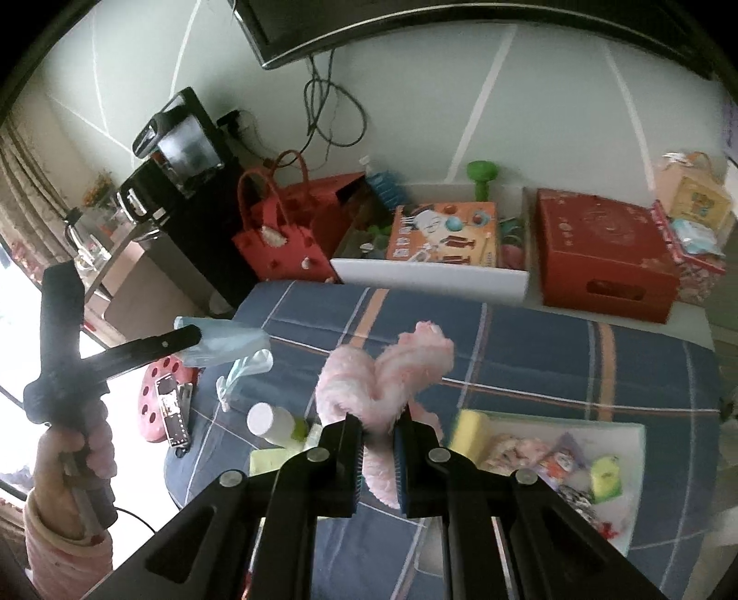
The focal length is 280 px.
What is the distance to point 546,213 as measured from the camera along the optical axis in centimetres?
49.8

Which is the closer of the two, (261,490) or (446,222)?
(261,490)

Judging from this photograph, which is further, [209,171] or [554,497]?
[209,171]

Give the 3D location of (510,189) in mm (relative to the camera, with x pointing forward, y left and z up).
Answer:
(599, -346, 344)

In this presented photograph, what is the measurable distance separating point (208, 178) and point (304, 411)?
0.659 m

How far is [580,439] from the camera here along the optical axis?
11.67 inches

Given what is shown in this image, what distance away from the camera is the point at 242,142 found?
0.706m

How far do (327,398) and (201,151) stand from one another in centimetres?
90.8

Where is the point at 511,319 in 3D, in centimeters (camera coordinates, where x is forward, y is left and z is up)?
(44.6, -23.7, 1.0)

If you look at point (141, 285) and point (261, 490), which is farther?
point (141, 285)

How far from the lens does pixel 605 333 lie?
36.9 cm

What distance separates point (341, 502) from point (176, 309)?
113.5cm

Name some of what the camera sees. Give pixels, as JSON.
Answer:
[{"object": "fuzzy pink sleeve", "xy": [65, 549]}]

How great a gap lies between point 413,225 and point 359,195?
7.45 inches

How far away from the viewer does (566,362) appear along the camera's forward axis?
0.371 meters

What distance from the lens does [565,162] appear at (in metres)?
0.473

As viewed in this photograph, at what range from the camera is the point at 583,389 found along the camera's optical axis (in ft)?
1.104

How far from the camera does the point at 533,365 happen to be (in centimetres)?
38.8
